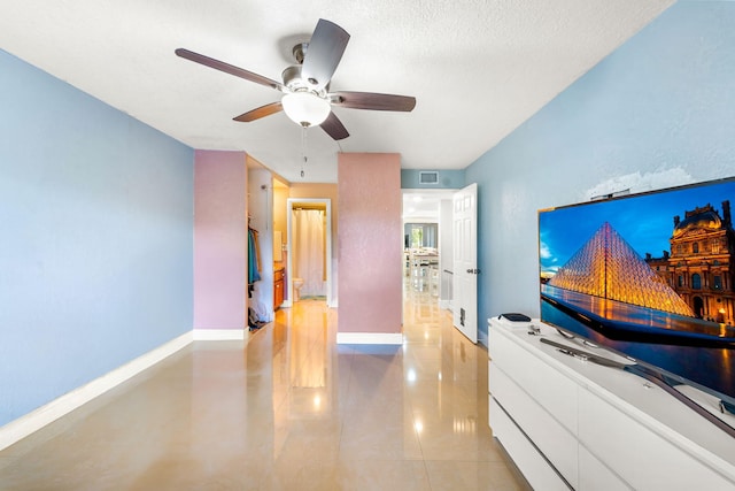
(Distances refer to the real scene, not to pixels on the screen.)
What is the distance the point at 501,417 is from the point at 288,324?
340 cm

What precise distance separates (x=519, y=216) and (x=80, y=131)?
3929 millimetres

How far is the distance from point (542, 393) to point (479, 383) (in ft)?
4.46

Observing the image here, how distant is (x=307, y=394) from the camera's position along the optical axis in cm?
233

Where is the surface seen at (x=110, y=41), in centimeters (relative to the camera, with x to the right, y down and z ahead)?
(-156, -123, 163)

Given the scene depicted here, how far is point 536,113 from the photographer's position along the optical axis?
2.38 m

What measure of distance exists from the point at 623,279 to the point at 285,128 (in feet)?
9.59

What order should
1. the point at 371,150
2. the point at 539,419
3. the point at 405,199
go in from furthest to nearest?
the point at 405,199
the point at 371,150
the point at 539,419

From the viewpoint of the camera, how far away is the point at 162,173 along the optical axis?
3.06 meters

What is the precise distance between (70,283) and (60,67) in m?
1.57

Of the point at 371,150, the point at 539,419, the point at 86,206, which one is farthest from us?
the point at 371,150

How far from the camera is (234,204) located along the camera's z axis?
3629 mm

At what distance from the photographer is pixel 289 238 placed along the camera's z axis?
218 inches

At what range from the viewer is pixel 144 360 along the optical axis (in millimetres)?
2771

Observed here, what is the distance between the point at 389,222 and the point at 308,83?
2.25m

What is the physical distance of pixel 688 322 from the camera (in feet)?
3.07

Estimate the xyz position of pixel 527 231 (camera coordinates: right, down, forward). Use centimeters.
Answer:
(151, -13, 255)

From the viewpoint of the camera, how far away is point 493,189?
3.27 m

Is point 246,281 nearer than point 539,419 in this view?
No

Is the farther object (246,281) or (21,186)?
(246,281)

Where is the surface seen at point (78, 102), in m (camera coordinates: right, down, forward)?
(-2.32, -1.14, 2.16)

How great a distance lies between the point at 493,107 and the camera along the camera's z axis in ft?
7.66

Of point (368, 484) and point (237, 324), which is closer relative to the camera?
point (368, 484)
